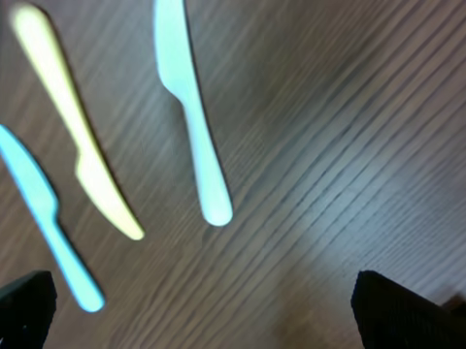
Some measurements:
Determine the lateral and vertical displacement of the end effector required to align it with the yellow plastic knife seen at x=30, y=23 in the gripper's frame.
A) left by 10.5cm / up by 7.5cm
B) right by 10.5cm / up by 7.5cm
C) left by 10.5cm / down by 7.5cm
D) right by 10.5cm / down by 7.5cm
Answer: A
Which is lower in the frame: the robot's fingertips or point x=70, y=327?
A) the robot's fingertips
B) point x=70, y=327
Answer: B
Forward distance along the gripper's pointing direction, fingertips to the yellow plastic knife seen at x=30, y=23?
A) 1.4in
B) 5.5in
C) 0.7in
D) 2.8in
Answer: B
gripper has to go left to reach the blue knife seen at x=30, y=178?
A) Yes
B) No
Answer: A
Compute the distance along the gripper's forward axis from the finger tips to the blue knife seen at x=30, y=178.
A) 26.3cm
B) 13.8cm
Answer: B
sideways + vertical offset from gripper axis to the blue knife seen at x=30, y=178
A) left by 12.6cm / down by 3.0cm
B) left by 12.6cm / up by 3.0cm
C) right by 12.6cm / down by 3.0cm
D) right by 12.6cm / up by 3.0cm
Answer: A
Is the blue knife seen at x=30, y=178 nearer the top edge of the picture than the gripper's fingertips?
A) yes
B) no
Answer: A
